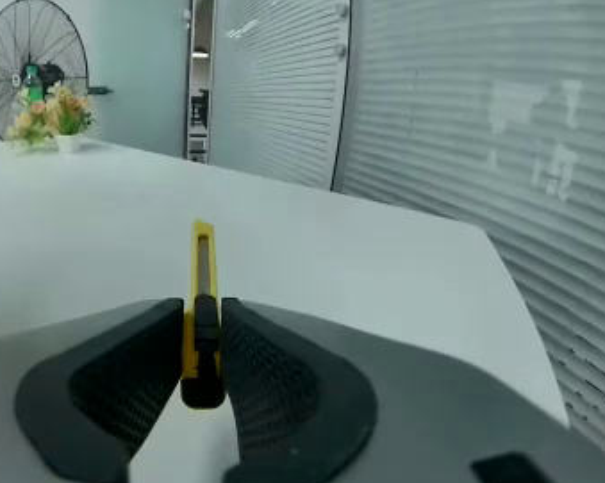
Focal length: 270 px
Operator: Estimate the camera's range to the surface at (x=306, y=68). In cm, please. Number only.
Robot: 69.3
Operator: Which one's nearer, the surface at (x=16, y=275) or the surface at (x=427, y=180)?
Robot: surface at (x=16, y=275)
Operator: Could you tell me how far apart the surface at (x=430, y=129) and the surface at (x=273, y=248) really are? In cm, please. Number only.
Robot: 38.4
